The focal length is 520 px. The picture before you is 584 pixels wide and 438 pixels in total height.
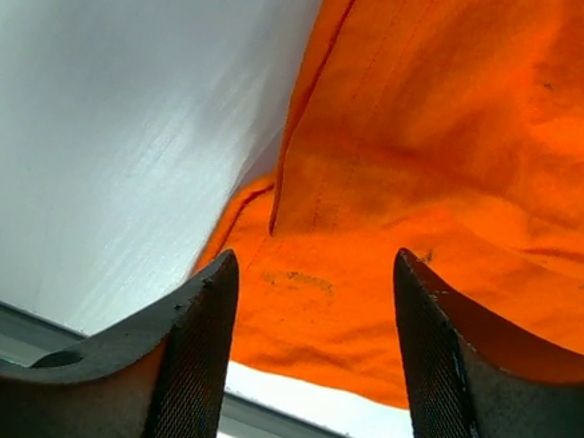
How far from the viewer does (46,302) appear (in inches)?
8.19

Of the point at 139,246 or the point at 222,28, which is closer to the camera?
the point at 222,28

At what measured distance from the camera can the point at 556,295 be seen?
21.9 cm

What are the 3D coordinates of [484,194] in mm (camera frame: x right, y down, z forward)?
(63, -8, 167)

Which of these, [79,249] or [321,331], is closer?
[79,249]

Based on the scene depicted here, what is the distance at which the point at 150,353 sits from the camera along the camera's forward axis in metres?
0.08

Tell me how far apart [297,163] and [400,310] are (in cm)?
5.3

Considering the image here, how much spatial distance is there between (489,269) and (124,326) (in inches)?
6.18

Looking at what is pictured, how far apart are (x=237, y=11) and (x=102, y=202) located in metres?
0.08

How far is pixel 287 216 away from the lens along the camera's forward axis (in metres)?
0.16

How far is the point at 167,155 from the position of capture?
174mm

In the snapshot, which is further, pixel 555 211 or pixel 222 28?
pixel 555 211

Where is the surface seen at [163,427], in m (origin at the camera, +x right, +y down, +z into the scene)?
(-0.020, 0.032, 0.082)

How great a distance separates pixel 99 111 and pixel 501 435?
0.478 feet

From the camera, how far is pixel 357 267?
202mm

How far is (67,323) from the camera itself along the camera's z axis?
0.705 ft

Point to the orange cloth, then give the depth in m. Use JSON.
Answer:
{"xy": [503, 74], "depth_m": 0.153}

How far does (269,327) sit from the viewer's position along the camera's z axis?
218 millimetres
